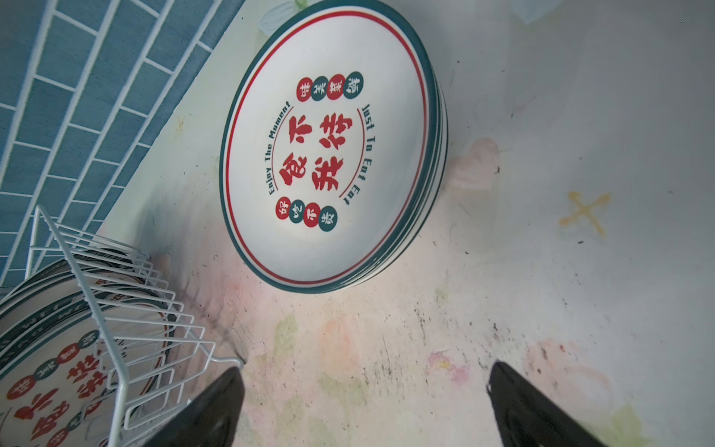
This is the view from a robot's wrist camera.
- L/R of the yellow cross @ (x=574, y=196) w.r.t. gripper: right
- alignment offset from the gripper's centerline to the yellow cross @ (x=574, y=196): right by 12.4 centimetres, then up by 4.0 centimetres
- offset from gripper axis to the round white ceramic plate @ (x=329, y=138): left by 2.3 centimetres, then up by 6.2 centimetres
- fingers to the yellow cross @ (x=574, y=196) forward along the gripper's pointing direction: 7.7 centimetres
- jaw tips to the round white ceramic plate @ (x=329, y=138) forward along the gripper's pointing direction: 13.9 centimetres
